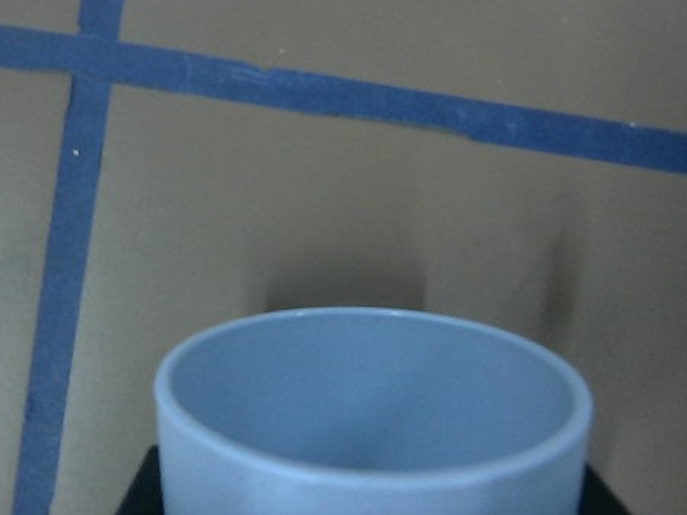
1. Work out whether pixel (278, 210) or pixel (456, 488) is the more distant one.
pixel (278, 210)
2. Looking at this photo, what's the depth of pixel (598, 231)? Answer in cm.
about 16.9 cm
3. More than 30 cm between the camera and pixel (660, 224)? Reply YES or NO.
NO
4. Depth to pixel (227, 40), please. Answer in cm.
about 15.7 cm
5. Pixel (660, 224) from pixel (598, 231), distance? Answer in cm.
about 1.5 cm
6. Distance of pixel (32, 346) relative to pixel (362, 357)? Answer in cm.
about 8.2 cm
